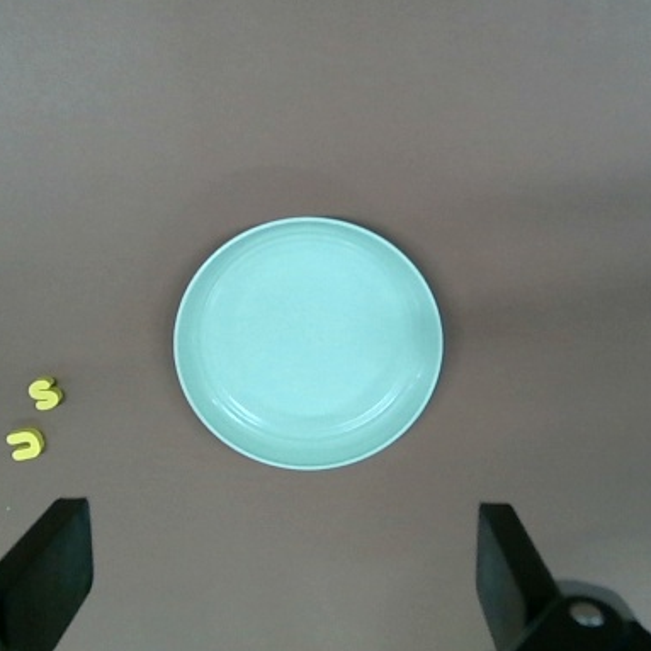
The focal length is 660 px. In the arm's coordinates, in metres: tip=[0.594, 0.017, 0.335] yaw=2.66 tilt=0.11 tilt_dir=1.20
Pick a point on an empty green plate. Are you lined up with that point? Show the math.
Empty green plate: at (308, 340)
Spot straight below the gripper: (308, 256)
Gap right in the image ≈ -0.001 m
Gap up in the image ≈ -0.067 m
Image right, in the arm's axes = (cos(yaw), sin(yaw)) = (cos(2.66), sin(2.66)) = (-0.886, 0.463)
Image up, in the arm's axes = (-sin(yaw), cos(yaw)) = (-0.463, -0.886)
Move = gap right * image right + gap up * image up = -0.001 * (-0.886, 0.463) + (-0.067) * (-0.463, -0.886) = (0.032, 0.059) m
New position = tip + move = (0.594, 0.017) + (0.032, 0.059) = (0.626, 0.076) m
Length of the move = sqrt(0.032^2 + 0.059^2) = 0.067 m
Lined up (within 0.02 m)? 0.067 >= 0.02, so no
